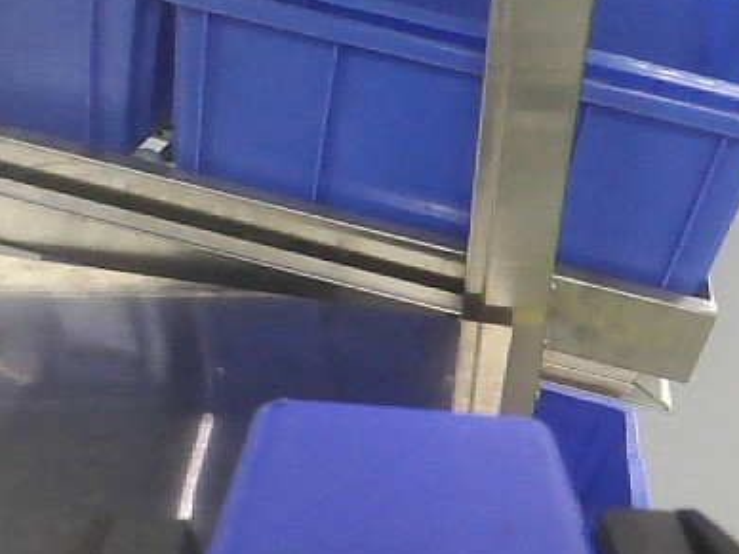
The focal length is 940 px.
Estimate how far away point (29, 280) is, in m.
0.715
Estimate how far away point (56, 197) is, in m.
0.754
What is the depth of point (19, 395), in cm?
58.9
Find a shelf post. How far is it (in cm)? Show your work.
Location: (536, 141)
Edges: (479, 146), (570, 158)
Size in pixels = sqrt((570 - 479)^2 + (158 - 146)^2) = 92 px
Physical size: about 6.2 cm
Distance = focal length * physical size / size in pixels = 940 * 6.2 / 92 = 63.3 cm
